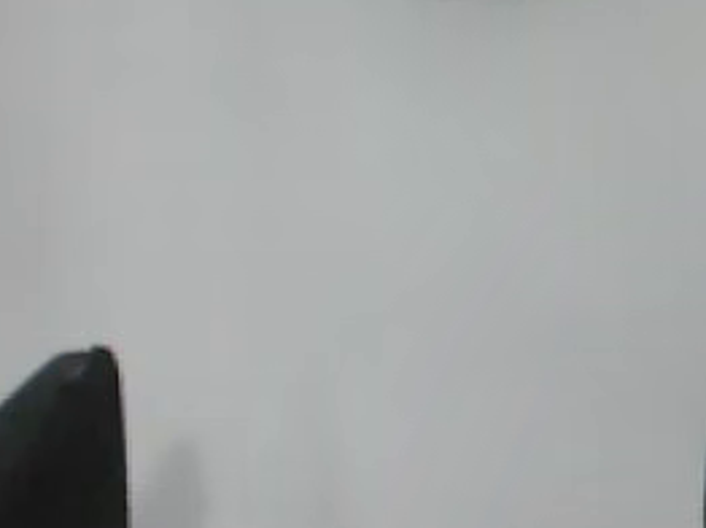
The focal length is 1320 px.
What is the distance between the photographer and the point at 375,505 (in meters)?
0.36

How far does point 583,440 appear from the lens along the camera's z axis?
14.57 inches

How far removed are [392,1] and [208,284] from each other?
0.12 m

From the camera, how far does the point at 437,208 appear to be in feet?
1.33

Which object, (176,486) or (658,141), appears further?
(658,141)

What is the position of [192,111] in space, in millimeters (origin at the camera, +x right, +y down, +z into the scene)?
(-51, -48, 420)

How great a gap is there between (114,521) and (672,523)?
0.27 metres

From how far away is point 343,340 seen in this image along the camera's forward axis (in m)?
0.38

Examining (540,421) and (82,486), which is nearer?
(82,486)

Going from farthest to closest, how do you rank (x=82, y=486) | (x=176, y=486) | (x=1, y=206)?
(x=1, y=206), (x=176, y=486), (x=82, y=486)

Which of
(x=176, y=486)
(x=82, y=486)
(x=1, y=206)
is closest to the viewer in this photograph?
(x=82, y=486)

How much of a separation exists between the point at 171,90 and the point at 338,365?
10.9 cm

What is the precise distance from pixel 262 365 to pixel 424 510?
60mm

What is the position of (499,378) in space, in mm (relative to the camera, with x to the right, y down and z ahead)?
(41, 32, 378)

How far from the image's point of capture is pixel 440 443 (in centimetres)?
36.9

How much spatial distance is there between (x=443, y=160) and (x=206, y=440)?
11.3cm

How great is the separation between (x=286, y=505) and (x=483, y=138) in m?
0.13

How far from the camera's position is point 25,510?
3.78 inches

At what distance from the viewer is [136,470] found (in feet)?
1.20

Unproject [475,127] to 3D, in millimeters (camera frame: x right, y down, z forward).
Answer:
(39, -43, 419)

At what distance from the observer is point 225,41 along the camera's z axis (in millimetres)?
434

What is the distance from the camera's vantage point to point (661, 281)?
1.291ft

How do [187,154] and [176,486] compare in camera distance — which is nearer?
[176,486]
